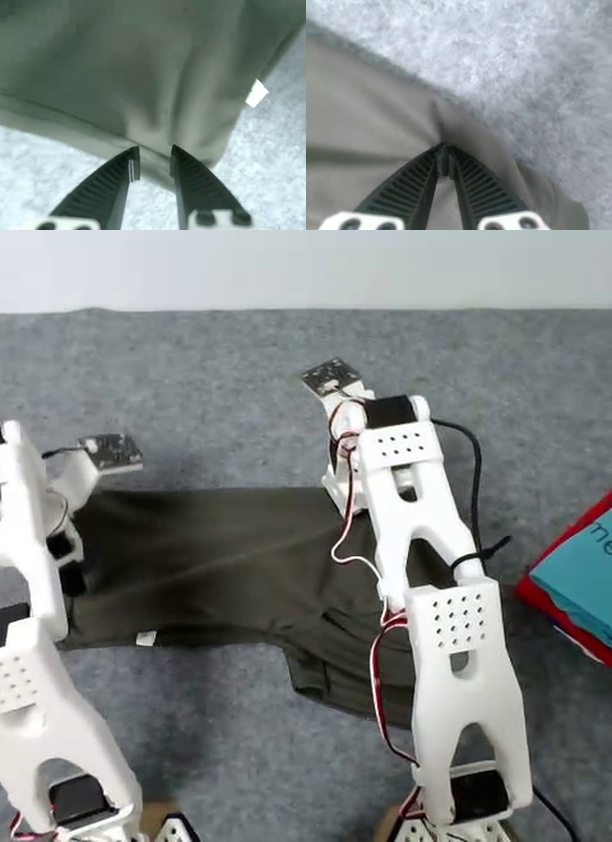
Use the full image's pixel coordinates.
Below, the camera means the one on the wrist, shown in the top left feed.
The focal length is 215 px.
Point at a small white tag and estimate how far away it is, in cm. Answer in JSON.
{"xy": [257, 93], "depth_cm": 14.9}
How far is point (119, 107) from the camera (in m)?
0.134
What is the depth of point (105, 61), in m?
0.120
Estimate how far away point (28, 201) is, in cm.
15.3
